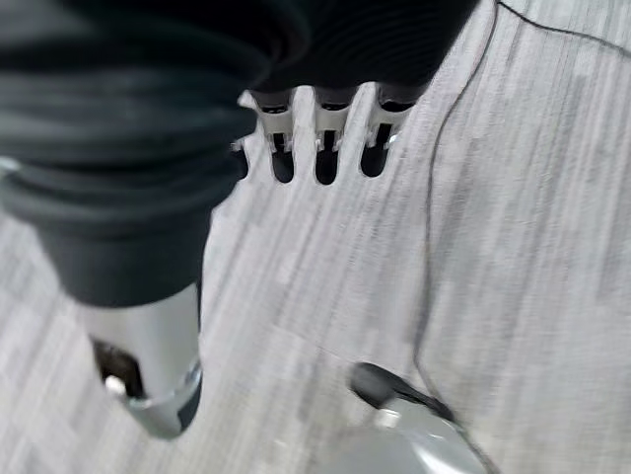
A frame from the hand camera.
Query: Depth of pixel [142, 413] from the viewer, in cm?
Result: 7.6
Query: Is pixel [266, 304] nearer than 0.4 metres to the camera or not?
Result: No.
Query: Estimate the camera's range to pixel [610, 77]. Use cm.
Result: 60.1
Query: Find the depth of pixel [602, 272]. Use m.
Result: 0.535
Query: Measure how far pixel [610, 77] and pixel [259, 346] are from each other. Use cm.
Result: 89.6
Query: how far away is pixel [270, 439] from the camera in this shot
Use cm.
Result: 62.6
